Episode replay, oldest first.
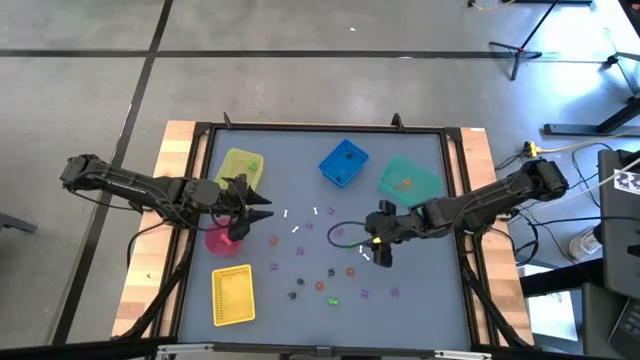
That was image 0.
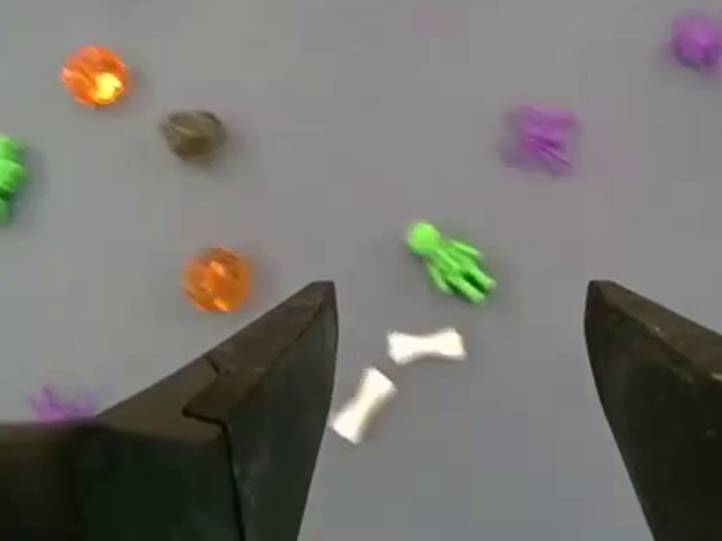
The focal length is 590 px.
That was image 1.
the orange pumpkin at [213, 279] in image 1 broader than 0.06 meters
nope
